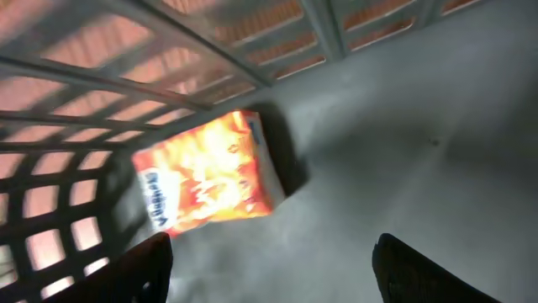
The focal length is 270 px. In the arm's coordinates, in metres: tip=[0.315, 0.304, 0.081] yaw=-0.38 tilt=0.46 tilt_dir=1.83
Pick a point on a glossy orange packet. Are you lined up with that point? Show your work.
Glossy orange packet: at (206, 182)
Where the gripper would land: (300, 202)
Error right in the image ~ -0.044 m
Error up in the image ~ 0.014 m
Image right, in the arm's axes = (cos(yaw), sin(yaw)) = (cos(-0.38), sin(-0.38)) = (0.929, -0.371)
Image up, in the arm's axes = (-sin(yaw), cos(yaw)) = (0.371, 0.929)
Move = error right * image right + error up * image up = -0.044 * (0.929, -0.371) + 0.014 * (0.371, 0.929) = (-0.036, 0.029) m
New position = tip + move = (0.315, 0.304) + (-0.036, 0.029) = (0.279, 0.333) m
Distance to move = sqrt((-0.036)**2 + 0.029**2) = 0.046 m
Lined up (within 0.02 m)? 0.046 >= 0.02, so no
